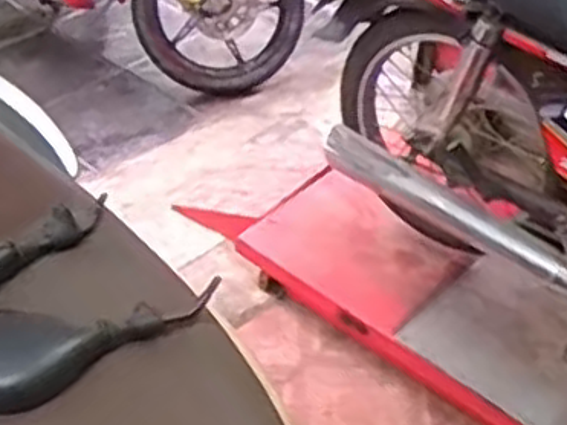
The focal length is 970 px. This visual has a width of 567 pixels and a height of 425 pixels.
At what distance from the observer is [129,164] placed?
8.662 ft

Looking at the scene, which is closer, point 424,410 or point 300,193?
point 424,410

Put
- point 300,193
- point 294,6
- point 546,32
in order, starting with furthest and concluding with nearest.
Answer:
point 294,6
point 300,193
point 546,32

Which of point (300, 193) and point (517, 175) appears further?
point (300, 193)

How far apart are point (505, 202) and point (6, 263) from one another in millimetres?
1207

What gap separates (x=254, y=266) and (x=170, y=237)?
209mm

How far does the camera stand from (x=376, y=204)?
2.209 meters

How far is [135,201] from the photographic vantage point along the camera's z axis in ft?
7.689

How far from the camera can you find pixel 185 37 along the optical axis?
9.503 feet

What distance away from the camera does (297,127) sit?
2568mm

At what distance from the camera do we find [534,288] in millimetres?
2043

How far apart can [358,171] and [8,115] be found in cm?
104.9

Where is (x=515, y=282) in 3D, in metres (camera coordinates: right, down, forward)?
(0.492, 0.147, 2.074)

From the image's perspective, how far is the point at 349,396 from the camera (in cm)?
196.8

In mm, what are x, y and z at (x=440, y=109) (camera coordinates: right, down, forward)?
(300, -197, 1863)

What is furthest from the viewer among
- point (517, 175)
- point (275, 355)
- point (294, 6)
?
point (294, 6)

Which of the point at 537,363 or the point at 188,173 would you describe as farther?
the point at 188,173

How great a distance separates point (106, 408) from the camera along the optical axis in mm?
852

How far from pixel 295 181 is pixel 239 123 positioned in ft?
1.259

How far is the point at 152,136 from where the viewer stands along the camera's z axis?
9.030ft

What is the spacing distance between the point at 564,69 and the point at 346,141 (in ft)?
1.648

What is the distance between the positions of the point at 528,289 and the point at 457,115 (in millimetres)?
463

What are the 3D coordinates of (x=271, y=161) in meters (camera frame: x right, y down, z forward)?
(-0.031, -0.128, 2.440)
